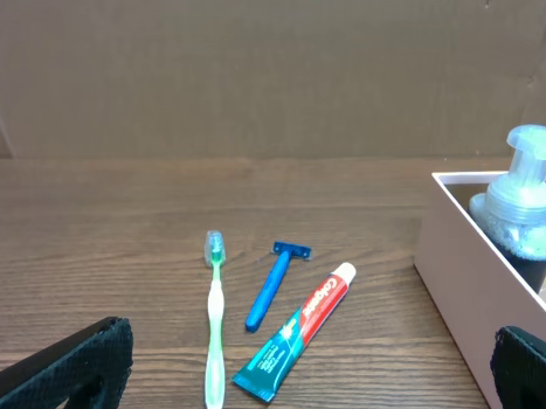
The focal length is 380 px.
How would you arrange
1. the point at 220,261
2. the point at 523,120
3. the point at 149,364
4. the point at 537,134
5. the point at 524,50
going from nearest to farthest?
the point at 537,134 → the point at 149,364 → the point at 220,261 → the point at 524,50 → the point at 523,120

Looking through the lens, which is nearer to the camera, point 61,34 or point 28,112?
point 61,34

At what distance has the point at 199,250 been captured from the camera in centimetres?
41.1

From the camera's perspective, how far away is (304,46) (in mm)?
522

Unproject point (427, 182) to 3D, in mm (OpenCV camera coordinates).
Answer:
(223, -31, 529)

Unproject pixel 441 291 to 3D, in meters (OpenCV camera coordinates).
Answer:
(0.146, 0.076, 0.316)

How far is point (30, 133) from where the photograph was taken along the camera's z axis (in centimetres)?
60.5

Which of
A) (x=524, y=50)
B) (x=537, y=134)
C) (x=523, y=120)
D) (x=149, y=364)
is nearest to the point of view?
(x=537, y=134)

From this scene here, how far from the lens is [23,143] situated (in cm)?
61.4

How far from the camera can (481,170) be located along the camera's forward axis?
1.827ft

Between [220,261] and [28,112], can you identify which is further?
[28,112]

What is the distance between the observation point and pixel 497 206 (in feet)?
0.828

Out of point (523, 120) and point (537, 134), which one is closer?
point (537, 134)

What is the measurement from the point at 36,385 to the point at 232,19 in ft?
1.700

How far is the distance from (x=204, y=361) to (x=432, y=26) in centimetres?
49.9

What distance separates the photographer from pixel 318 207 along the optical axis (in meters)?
0.480

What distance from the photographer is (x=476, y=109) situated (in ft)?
1.841

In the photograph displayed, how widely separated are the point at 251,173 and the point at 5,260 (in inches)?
12.04

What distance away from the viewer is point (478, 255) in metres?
0.252

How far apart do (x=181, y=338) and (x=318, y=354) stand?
0.110 meters

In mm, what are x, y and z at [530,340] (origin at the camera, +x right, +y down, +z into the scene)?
(56, 30, 77)

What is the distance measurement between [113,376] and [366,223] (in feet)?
1.256

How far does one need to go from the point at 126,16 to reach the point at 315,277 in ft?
1.360
